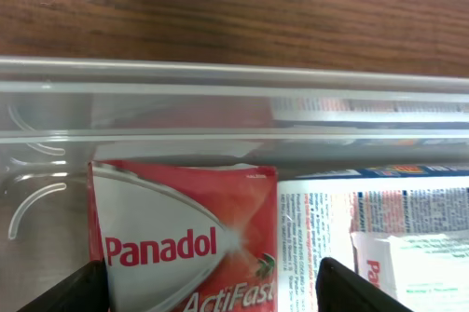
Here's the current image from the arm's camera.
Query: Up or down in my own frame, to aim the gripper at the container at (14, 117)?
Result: Up.
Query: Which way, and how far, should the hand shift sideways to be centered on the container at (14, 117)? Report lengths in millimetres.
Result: Left by 82 millimetres.
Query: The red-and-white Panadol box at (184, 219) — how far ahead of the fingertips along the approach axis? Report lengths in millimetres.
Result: Approximately 12 millimetres.
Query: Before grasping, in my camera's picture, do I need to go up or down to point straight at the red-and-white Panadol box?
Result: Up.
